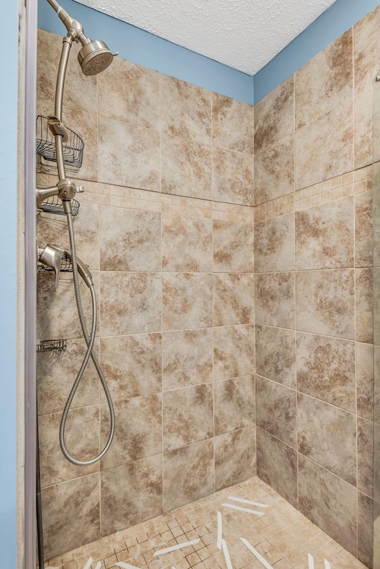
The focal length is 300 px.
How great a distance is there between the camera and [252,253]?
5.73 ft

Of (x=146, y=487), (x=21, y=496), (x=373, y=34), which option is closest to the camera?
(x=21, y=496)

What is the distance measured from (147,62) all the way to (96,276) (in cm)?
107

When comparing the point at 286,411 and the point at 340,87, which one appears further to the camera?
the point at 286,411

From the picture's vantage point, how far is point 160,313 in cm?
144

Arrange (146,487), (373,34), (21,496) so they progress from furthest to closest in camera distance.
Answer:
(146,487), (373,34), (21,496)

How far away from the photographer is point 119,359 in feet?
4.39

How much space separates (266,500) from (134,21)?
241 centimetres

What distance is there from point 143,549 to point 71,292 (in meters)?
1.11

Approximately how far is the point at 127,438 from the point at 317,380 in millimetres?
909

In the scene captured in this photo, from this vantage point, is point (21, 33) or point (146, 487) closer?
point (21, 33)

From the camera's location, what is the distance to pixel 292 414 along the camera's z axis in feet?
4.81

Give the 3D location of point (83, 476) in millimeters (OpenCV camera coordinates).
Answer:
(-456, 824, 1259)

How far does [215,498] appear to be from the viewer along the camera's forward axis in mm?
1526

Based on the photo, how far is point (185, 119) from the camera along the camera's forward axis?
1521 mm

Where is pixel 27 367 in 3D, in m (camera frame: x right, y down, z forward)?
(-0.27, 0.14, 0.49)

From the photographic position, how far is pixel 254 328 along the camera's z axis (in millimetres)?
1739

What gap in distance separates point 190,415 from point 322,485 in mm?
660

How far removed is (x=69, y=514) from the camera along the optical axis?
1226mm

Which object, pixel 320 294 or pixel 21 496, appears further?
pixel 320 294

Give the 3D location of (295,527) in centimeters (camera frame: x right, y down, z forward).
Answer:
(47, 110, 132)

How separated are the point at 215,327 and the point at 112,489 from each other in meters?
0.88

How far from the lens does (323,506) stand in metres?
1.30
